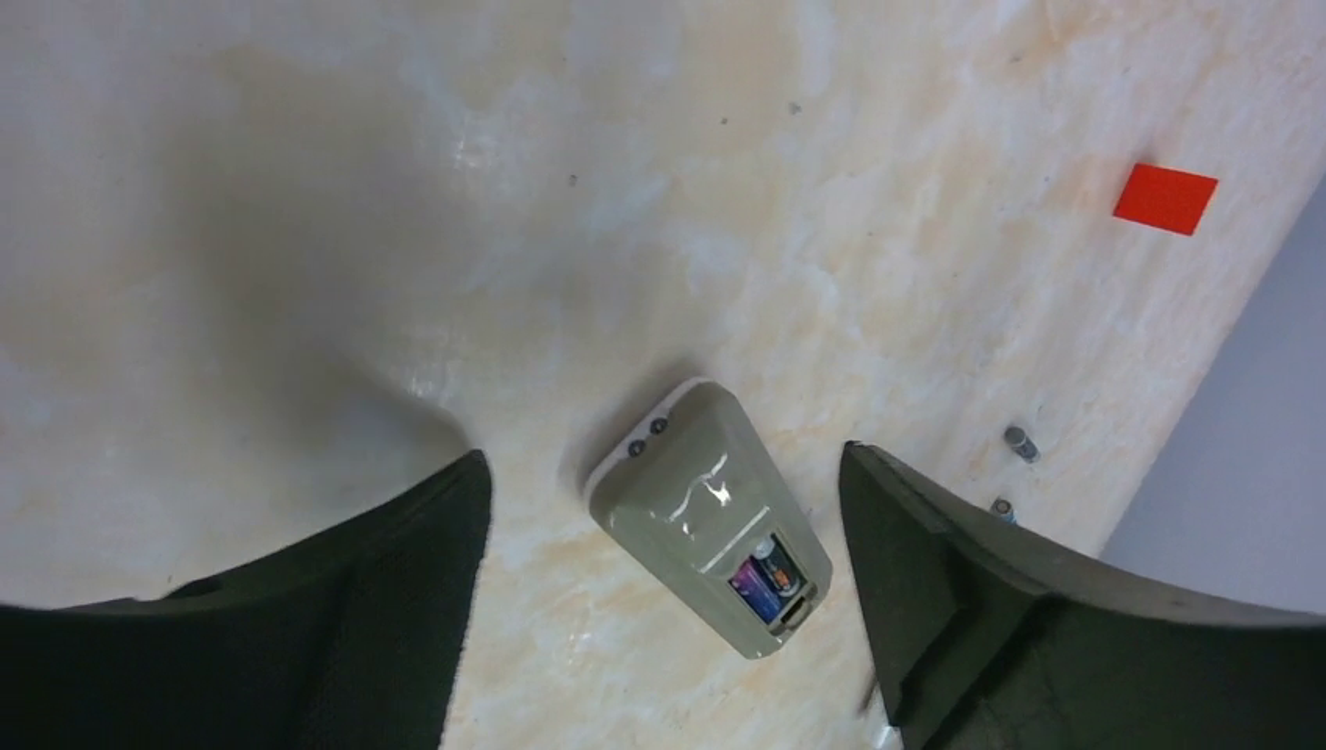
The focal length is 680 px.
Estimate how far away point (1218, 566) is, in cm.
65.9
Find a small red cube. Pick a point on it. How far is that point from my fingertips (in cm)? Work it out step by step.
Where the fingertips would meet: at (674, 463), depth ≈ 14.9 cm
Small red cube: at (1167, 194), depth ≈ 30.4 cm
Forward = object depth - fingertip depth = 30.4 - 14.9 = 15.5 cm
Right of the fingertips ≈ 22.4 cm
Down from the fingertips ≈ -10.2 cm
Total distance = √(forward² + right² + down²) = √(15.5² + 22.4² + (-10.2)²) = 29.1 cm
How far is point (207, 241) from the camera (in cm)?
10.5
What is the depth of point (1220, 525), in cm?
65.6
